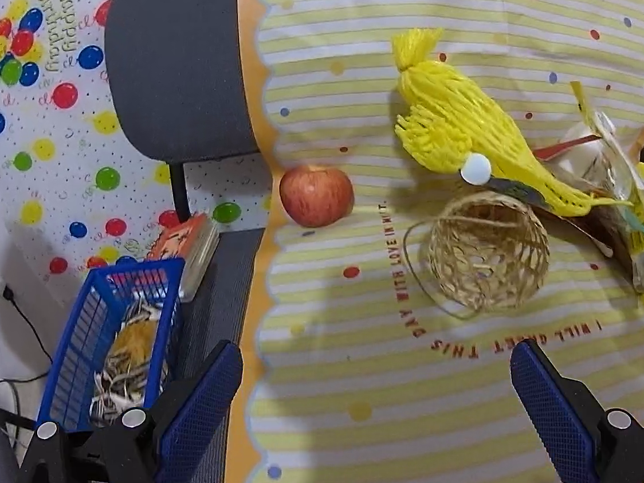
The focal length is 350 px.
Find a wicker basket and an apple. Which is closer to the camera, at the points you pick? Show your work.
Wicker basket: at (486, 252), depth ≈ 31.1 cm
Apple: at (316, 195), depth ≈ 36.4 cm
Comparison: 31.1 < 36.4
Closer to the camera: wicker basket
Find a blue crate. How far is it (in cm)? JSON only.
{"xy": [108, 333], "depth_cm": 25.1}
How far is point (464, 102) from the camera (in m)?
0.216
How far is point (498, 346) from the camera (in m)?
0.240
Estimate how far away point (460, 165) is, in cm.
21.6
